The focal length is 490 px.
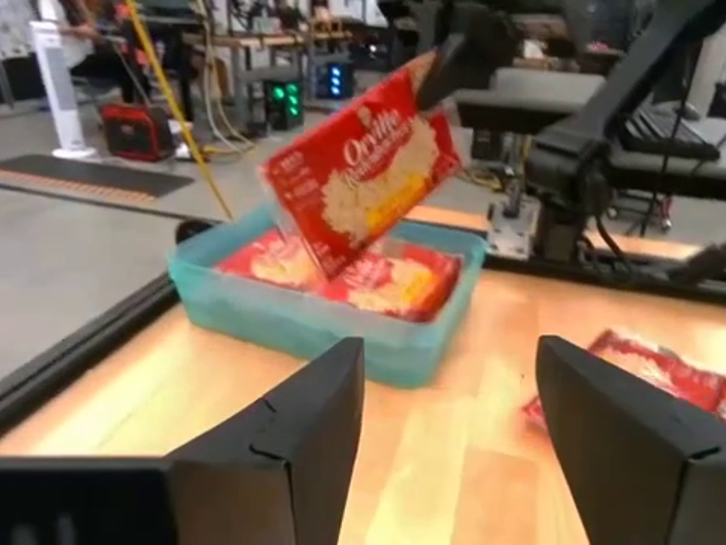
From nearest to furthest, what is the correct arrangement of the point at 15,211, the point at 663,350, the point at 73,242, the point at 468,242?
1. the point at 663,350
2. the point at 468,242
3. the point at 73,242
4. the point at 15,211

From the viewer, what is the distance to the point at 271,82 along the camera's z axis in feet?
15.015

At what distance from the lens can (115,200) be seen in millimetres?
3046

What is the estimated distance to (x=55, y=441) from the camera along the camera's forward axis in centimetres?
33.7

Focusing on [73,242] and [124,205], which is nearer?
[73,242]

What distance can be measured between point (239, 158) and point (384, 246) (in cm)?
366.5

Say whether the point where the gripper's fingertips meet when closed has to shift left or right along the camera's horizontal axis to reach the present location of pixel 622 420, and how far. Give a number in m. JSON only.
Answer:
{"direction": "right", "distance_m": 0.017}

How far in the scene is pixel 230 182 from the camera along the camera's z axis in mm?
3441

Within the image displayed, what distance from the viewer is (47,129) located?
4480 mm

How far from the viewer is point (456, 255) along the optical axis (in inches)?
19.27

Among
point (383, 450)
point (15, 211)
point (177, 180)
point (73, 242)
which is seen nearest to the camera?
point (383, 450)

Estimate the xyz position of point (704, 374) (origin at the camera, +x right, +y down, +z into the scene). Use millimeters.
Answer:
(283, 85, 380)

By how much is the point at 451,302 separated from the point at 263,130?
4.539 m

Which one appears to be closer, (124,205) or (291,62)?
(124,205)

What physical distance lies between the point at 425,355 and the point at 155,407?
20.1 centimetres

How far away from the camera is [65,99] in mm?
3727

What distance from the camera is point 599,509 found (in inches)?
2.90

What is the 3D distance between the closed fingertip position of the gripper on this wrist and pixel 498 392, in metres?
0.298

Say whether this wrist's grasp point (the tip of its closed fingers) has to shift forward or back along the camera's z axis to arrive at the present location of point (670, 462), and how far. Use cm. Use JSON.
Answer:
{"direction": "back", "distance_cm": 5.2}

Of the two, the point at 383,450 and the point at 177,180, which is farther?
the point at 177,180

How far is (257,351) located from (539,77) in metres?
0.872

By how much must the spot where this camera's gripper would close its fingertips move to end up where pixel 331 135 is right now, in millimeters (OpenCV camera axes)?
(-39, -111, 221)

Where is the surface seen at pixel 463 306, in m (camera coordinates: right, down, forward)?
(0.095, 0.032, 0.453)

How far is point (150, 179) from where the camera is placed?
344.2 centimetres

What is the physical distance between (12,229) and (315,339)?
2.896m

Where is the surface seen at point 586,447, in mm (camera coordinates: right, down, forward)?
(37, 29, 77)

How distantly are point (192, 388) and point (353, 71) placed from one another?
5.535 metres
